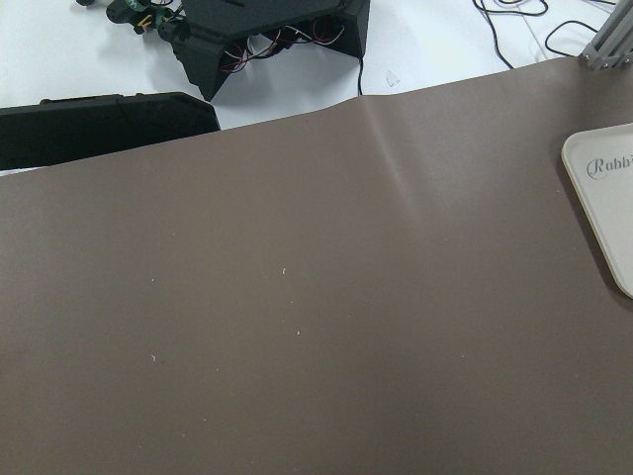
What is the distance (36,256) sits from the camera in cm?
52.5

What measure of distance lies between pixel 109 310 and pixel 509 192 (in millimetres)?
483

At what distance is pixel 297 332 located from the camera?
19.55 inches

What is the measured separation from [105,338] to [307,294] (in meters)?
0.221

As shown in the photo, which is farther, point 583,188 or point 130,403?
point 583,188

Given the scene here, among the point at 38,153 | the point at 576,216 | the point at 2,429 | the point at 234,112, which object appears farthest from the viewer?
the point at 234,112

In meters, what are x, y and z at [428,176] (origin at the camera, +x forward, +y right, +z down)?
(0.563, 0.137, -0.078)

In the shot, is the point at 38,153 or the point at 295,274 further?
the point at 38,153

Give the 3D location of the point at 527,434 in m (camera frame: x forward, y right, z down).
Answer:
(0.461, 0.211, 0.196)

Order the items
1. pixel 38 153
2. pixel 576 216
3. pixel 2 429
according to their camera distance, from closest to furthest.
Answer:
pixel 2 429 → pixel 576 216 → pixel 38 153

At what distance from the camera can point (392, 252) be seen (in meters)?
0.528

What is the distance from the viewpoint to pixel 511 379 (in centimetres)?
48.0

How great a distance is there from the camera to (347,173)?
564mm

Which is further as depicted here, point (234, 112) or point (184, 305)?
point (234, 112)

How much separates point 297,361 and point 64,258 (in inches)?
11.41

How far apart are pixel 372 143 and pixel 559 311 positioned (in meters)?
0.289

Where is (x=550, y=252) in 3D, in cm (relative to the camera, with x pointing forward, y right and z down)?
(52.9, 26.8, 1.5)

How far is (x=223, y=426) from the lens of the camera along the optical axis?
463mm

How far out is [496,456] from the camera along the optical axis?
45.4cm

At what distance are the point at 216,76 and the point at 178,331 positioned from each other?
14.31 inches

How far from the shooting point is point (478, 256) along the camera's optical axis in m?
0.527

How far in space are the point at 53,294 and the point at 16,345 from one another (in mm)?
64

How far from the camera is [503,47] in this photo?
0.769m
